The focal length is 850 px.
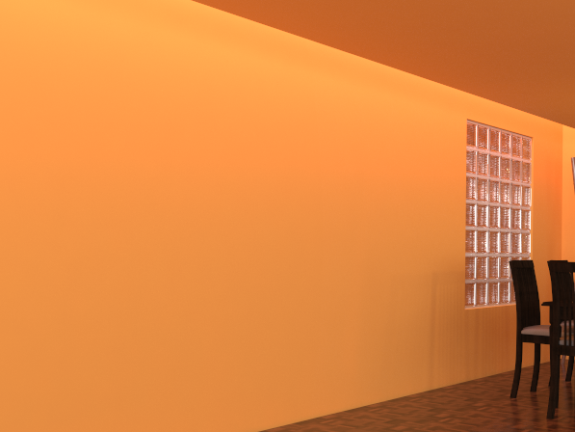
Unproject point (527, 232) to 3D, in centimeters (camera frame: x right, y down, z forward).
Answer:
(179, 13, 634)

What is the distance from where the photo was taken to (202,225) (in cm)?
367

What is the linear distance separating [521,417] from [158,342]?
6.57ft

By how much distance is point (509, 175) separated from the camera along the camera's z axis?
6.12 metres

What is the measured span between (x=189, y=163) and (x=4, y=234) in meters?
0.93

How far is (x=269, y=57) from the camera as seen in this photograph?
403cm

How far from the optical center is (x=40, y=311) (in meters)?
3.03

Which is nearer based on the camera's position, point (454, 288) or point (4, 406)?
point (4, 406)

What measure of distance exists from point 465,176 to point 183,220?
8.40ft

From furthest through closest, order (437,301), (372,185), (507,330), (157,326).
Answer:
(507,330), (437,301), (372,185), (157,326)

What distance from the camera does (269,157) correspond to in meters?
4.02

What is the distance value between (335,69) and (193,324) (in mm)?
1610

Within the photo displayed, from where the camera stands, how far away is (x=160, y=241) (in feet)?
11.4

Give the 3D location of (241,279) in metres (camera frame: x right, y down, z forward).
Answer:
(-0.21, 0.29, 3.85)

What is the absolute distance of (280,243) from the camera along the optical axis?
13.4ft

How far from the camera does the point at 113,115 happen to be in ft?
10.8

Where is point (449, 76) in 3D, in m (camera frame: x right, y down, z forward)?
(0.81, -0.69, 4.27)

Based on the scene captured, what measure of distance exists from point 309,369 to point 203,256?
944mm

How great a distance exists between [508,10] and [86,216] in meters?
1.72

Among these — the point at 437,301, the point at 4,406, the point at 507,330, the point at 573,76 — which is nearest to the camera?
the point at 4,406

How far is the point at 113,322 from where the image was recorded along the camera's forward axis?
3.28 m

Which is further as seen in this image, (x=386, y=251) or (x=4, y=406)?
(x=386, y=251)

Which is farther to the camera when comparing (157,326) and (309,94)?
(309,94)
